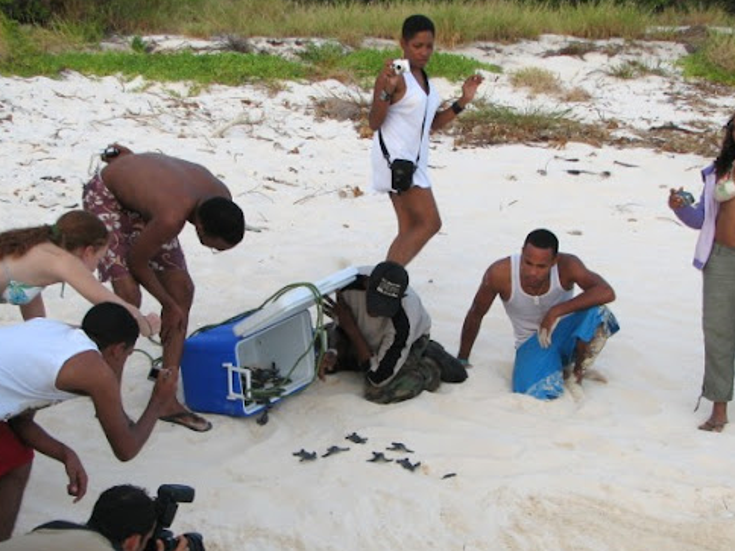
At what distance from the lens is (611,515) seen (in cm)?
438

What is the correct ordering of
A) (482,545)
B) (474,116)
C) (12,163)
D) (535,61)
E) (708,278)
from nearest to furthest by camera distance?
(482,545), (708,278), (12,163), (474,116), (535,61)

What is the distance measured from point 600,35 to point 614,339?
319 inches

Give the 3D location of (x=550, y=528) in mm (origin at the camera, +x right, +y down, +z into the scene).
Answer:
(707, 979, 4282)

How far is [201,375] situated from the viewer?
5.19m

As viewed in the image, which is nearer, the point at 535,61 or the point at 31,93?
the point at 31,93

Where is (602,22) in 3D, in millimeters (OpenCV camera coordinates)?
(2864, -3092, 13795)

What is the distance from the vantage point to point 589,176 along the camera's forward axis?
30.8 ft

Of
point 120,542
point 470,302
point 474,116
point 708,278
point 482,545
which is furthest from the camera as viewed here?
point 474,116

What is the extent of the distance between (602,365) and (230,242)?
7.49 ft

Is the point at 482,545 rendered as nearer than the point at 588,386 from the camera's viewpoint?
Yes

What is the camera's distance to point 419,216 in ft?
21.0

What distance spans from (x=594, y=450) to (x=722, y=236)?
116cm

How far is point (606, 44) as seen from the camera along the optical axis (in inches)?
518

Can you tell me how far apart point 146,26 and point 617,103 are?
5.40 metres

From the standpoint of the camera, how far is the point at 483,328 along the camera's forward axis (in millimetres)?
6539

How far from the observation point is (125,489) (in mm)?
3233

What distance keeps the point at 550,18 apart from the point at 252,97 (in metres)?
4.89

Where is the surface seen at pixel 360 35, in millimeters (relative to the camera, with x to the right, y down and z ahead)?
(-77, -2707, 12766)

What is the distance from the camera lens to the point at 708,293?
17.1 ft

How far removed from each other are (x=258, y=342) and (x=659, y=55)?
9129 millimetres

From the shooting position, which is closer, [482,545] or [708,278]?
[482,545]

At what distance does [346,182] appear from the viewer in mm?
9016
